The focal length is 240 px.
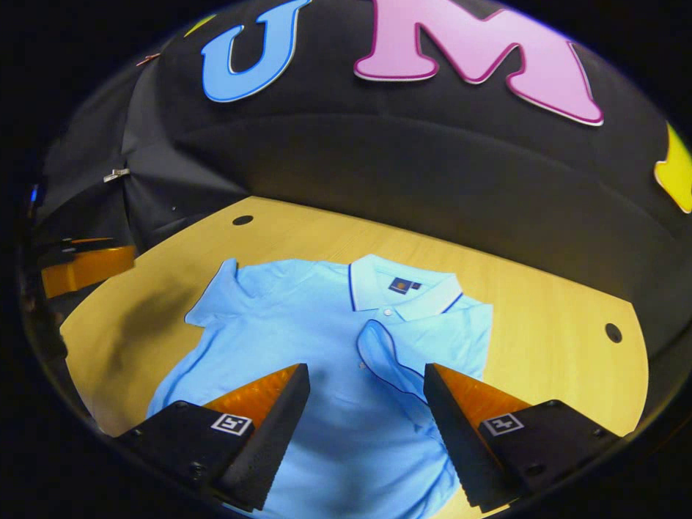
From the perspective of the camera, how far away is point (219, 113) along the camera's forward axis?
390mm

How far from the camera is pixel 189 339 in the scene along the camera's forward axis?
23.9 cm

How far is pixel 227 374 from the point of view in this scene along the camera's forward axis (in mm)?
202

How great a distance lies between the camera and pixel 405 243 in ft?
1.379

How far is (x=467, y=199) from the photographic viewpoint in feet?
1.119

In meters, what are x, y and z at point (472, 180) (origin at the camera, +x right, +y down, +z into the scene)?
(0.195, -0.143, 0.311)

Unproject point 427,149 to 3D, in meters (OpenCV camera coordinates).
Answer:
(0.122, -0.194, 0.311)

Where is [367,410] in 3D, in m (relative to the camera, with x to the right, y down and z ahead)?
(0.017, 0.159, 0.176)

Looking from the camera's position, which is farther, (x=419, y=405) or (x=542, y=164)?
(x=542, y=164)

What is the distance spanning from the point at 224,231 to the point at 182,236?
0.451ft

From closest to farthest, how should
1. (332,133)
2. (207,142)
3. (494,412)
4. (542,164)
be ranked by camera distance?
(494,412)
(542,164)
(332,133)
(207,142)

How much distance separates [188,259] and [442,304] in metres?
0.471

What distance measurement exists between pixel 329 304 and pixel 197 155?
1.947 feet

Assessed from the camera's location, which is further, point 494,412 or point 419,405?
point 419,405

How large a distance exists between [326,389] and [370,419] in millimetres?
55

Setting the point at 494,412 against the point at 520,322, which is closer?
the point at 494,412

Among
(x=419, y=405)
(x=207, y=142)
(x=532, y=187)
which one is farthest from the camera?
(x=207, y=142)

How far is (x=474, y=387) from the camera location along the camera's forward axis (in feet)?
0.310

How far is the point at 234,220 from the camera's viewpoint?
54.4cm

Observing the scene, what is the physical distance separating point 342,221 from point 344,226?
0.080 ft

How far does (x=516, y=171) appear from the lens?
0.255 m

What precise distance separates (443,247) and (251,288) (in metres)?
0.337

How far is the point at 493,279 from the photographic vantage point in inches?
12.83
